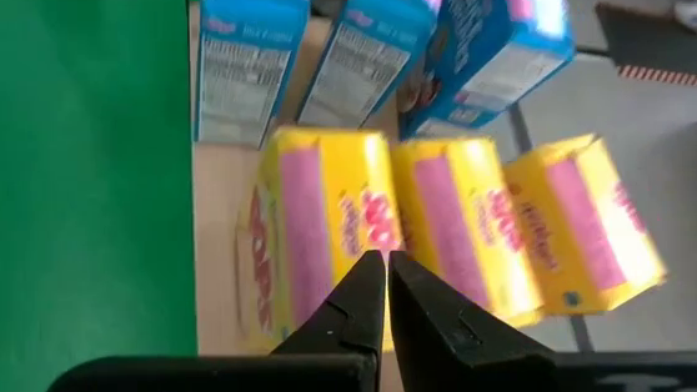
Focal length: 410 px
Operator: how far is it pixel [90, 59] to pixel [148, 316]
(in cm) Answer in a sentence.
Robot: The Euclidean distance from pixel [90, 59] to pixel [148, 316] measures 25.2 centimetres.
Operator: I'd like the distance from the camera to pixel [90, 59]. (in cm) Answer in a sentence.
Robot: From the lens, pixel [90, 59] is about 39.5 centimetres away.
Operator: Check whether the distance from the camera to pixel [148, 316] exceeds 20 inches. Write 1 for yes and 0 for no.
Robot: 0
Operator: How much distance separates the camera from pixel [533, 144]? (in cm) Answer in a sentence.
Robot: From the lens, pixel [533, 144] is about 170.9 centimetres away.
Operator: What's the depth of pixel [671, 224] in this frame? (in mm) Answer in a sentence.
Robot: The camera is separated from pixel [671, 224] by 1838 millimetres.
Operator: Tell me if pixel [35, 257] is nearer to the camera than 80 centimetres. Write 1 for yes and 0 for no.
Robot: 1
